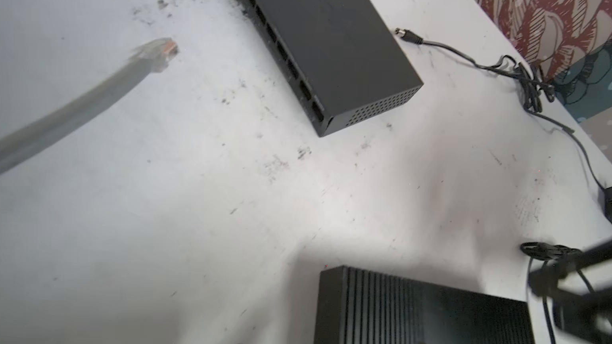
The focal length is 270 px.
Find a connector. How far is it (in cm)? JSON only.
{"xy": [408, 33], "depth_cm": 26.7}
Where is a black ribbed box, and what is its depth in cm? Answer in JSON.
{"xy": [350, 75], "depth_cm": 18.4}
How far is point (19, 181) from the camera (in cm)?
11.3
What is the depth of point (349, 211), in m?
0.18
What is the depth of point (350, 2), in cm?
21.1
